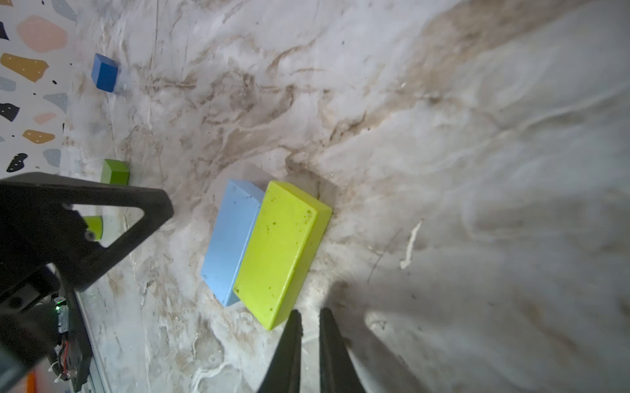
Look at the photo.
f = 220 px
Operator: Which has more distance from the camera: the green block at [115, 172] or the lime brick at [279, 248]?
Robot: green block
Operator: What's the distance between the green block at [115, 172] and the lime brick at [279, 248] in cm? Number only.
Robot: 23.2
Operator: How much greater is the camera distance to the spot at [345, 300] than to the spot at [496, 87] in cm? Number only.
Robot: 2.7
